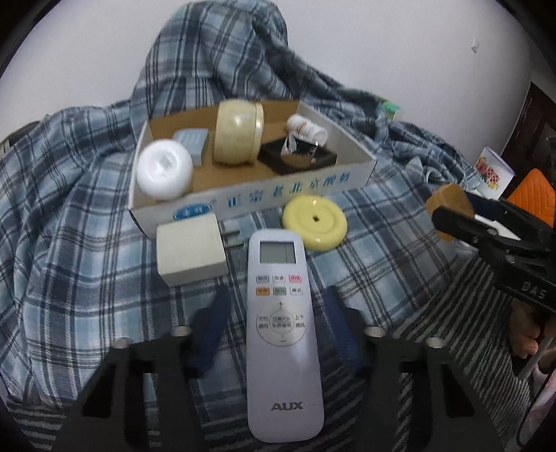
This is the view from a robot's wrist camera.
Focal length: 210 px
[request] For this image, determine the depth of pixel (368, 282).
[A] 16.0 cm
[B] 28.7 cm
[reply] A
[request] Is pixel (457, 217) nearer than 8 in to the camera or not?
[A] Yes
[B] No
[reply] A
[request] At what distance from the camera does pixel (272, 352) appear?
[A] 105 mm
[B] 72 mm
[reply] A
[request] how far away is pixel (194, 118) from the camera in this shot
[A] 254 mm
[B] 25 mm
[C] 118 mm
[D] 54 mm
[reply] A
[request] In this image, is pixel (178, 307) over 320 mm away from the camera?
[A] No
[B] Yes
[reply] A
